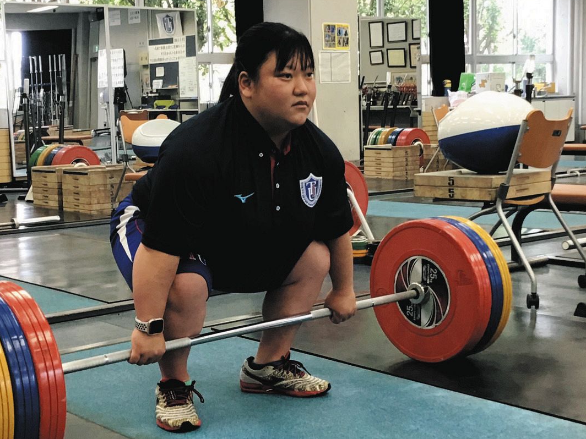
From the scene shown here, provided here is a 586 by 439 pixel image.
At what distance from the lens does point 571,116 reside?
3.20m

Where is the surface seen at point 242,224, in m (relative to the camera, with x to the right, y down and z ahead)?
(-0.12, 0.01, 1.82)

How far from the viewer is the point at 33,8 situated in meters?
8.88

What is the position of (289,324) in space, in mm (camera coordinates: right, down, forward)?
(-9, 257, 1932)

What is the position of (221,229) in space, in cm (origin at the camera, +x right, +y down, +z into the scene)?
(-17, 2, 184)

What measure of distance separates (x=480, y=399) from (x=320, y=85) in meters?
7.91

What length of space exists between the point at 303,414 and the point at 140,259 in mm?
589

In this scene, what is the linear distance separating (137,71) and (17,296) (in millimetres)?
8398

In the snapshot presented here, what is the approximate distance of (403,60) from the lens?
476 inches

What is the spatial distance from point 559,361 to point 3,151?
795 centimetres

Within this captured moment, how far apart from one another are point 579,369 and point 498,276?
382mm

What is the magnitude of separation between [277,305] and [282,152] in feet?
1.39

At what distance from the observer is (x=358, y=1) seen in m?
12.5

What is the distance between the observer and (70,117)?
30.1 feet

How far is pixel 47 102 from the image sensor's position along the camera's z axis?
8931mm

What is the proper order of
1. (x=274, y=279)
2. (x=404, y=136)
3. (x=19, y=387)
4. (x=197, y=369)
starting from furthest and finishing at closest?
(x=404, y=136) → (x=197, y=369) → (x=274, y=279) → (x=19, y=387)

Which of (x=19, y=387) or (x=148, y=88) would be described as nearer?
(x=19, y=387)

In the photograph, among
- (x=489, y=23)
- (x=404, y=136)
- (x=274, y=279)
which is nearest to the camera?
(x=274, y=279)

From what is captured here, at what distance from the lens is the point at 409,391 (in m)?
2.10

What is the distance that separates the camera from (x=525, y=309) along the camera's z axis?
2.98 meters

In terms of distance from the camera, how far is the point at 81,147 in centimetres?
749

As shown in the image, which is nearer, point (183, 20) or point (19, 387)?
point (19, 387)

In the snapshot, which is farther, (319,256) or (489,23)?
(489,23)
